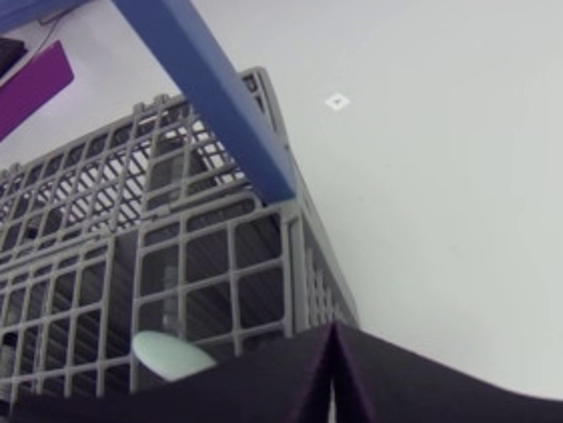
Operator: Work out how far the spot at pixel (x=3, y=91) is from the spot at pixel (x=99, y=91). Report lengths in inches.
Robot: About 13.2 in
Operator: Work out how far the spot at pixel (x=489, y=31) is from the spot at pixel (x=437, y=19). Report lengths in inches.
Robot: About 2.2 in
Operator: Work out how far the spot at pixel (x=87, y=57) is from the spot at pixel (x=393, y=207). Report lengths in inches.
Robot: About 21.7 in
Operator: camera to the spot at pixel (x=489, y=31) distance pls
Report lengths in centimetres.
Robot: About 35.2 cm
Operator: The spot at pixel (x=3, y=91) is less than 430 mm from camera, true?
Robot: Nope
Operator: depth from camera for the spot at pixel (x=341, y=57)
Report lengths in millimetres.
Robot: About 392 mm
